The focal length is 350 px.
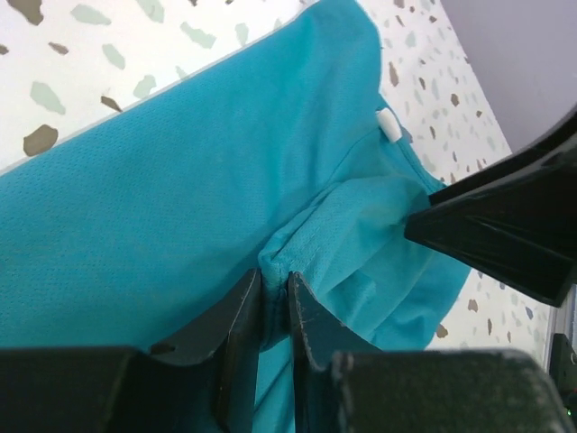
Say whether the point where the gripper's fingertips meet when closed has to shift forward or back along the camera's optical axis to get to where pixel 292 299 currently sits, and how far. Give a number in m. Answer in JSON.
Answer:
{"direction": "back", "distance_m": 0.040}

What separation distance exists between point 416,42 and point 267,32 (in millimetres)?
194

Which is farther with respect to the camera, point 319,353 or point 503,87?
point 503,87

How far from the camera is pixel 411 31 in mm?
338

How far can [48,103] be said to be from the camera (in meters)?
0.132

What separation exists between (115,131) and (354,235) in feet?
0.402

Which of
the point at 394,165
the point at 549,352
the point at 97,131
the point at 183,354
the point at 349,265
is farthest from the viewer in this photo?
the point at 549,352

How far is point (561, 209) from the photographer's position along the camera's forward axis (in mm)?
153

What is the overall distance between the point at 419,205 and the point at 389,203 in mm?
30

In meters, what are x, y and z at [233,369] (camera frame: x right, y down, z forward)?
(-0.012, 0.031, 0.072)

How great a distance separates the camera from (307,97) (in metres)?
0.211

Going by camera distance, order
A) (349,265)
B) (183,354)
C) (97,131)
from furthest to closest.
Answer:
(349,265) > (97,131) > (183,354)

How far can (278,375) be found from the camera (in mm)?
169

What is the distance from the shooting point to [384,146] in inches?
10.40

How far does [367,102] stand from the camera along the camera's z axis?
0.222 meters

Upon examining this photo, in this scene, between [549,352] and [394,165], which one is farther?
[549,352]

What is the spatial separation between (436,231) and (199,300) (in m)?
0.128

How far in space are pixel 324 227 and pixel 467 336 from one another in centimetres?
21.4

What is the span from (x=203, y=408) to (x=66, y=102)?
0.443 feet

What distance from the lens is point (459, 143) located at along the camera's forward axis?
36.2cm

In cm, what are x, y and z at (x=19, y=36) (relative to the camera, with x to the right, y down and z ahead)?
(-10.3, -6.8, 13.0)

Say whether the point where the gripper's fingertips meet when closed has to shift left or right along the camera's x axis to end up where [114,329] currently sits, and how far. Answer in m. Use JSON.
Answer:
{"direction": "left", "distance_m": 0.058}

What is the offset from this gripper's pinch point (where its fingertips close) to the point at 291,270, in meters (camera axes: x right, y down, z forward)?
(0.007, -0.002, 0.006)

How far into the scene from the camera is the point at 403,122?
0.978 ft

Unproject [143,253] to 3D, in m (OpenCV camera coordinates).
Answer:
(-0.060, 0.013, 0.140)

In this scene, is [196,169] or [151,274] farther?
[196,169]

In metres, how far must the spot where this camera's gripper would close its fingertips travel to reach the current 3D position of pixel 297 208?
0.055
